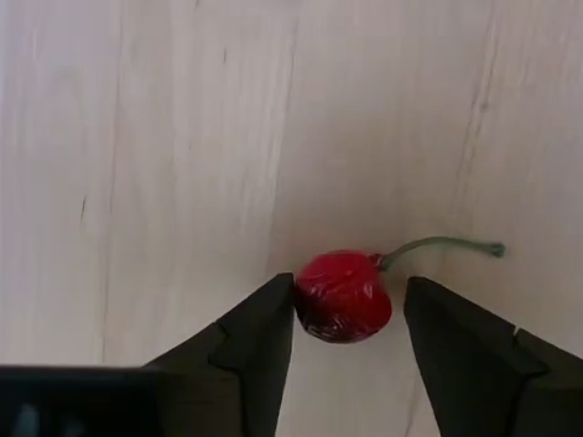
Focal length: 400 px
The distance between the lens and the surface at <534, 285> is 102 mm.
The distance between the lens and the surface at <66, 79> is 113 mm.
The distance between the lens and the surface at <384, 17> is 98 mm.
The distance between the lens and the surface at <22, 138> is 117 mm.
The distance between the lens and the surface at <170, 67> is 108 mm.
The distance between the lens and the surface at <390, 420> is 114 mm.
